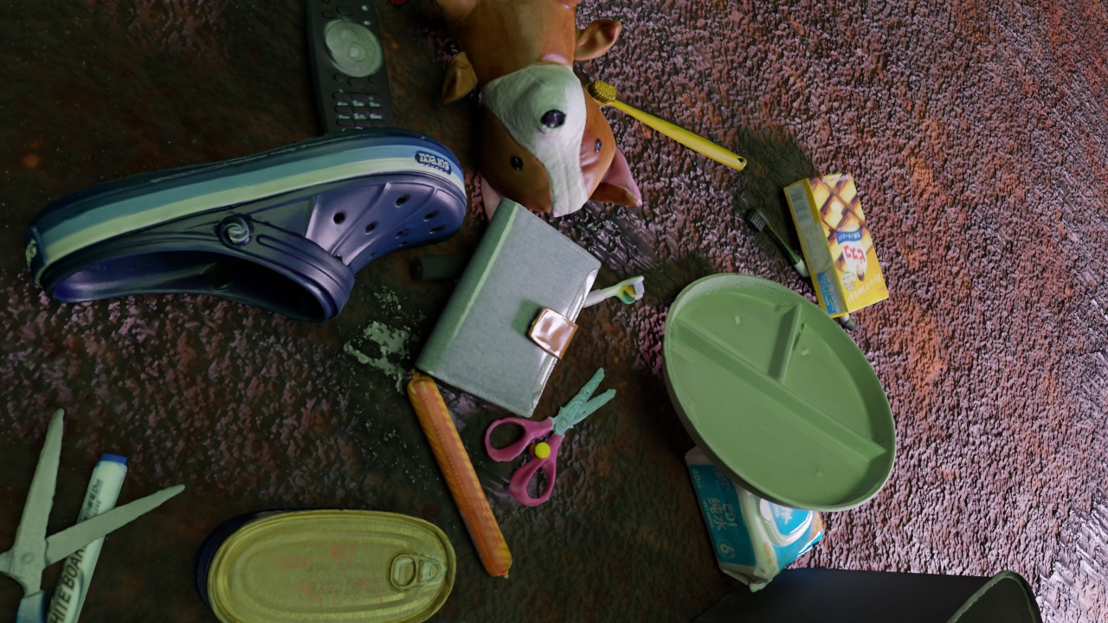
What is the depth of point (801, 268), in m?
0.79
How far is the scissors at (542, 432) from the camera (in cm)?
60.7
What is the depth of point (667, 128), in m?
0.71
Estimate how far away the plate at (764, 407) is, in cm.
67.9
